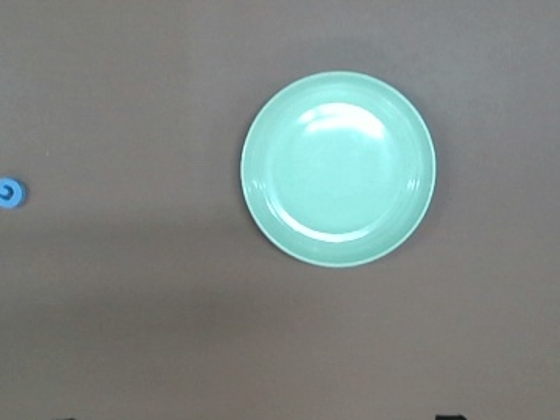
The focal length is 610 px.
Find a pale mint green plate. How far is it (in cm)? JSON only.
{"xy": [340, 152], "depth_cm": 63.1}
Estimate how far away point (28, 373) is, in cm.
66.5
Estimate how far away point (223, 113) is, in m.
0.629
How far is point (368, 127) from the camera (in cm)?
62.8
